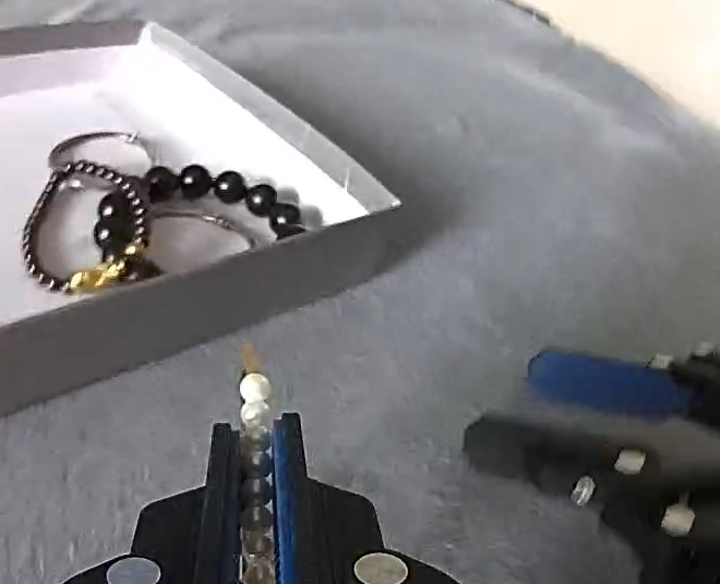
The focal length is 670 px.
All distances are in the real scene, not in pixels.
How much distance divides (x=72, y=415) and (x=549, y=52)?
0.68m

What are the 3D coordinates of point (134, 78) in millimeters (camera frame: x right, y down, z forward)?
(-118, -114, 331)

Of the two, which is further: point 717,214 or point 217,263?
point 717,214

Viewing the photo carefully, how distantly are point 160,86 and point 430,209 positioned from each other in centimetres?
15.3

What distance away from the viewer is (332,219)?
0.28 meters

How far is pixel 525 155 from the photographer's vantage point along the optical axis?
44.0 cm

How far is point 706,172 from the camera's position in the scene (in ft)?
1.85

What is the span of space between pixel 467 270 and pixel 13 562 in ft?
0.73

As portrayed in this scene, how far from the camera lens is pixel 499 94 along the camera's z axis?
0.53 metres

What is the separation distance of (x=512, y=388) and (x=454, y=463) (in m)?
0.05

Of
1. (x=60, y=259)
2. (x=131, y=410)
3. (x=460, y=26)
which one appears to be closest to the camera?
(x=131, y=410)

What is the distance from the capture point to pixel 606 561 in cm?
19.3

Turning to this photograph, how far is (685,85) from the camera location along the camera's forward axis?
1201 mm

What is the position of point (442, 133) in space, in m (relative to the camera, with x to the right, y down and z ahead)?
(0.054, -0.101, 0.423)

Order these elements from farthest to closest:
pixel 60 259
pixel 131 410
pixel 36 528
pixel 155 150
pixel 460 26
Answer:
1. pixel 460 26
2. pixel 155 150
3. pixel 60 259
4. pixel 131 410
5. pixel 36 528

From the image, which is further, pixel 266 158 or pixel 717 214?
pixel 717 214

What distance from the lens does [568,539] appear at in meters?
0.20

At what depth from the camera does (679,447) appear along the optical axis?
0.24 metres

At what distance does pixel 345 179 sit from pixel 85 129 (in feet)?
0.41

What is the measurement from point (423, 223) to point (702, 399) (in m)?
0.16

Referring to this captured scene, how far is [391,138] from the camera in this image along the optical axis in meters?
0.39

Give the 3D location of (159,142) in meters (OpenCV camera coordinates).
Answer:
(-0.092, -0.070, 0.299)
